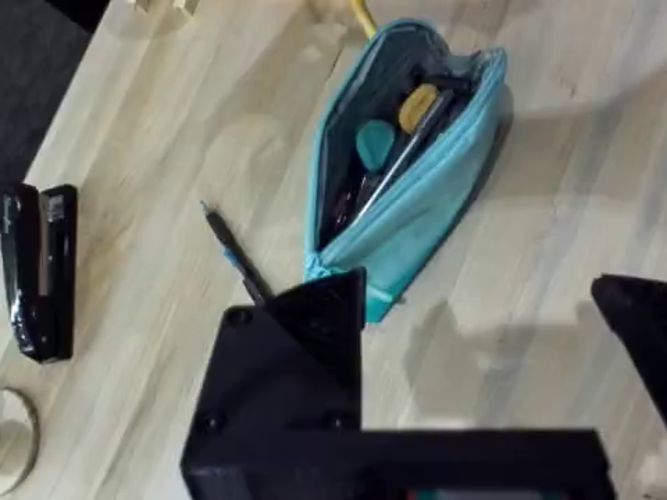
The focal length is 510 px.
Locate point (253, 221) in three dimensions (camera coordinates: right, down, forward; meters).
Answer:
(-0.073, -0.026, 0.473)

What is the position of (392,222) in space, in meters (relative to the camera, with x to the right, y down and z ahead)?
(0.040, -0.018, 0.335)

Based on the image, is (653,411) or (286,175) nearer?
(653,411)

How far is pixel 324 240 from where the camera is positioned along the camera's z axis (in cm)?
35.2

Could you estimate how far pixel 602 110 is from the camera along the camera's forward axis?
0.377 m

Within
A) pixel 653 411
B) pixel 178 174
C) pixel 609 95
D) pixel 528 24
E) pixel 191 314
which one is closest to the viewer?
pixel 653 411

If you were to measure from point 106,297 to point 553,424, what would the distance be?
424mm

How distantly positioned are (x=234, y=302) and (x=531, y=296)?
0.836ft

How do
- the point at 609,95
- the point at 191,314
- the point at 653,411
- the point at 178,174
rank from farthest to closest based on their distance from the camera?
the point at 178,174 → the point at 191,314 → the point at 609,95 → the point at 653,411

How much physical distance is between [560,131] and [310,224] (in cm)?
21.3

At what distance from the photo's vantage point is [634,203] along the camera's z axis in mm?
354

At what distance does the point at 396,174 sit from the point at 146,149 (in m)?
0.291

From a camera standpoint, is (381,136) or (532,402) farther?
(381,136)

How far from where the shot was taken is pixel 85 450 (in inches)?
19.15

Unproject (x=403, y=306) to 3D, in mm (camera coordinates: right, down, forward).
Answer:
(57, 45, 402)

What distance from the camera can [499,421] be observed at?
357 mm

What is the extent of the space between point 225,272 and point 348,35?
250 mm

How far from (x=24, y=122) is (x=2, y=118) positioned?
4.88 inches

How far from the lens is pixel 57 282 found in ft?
1.728

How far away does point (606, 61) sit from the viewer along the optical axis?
1.259 feet

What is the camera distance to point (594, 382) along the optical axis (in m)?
0.339

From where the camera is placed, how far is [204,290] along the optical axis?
47.6cm

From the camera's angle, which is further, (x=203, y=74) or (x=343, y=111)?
(x=203, y=74)
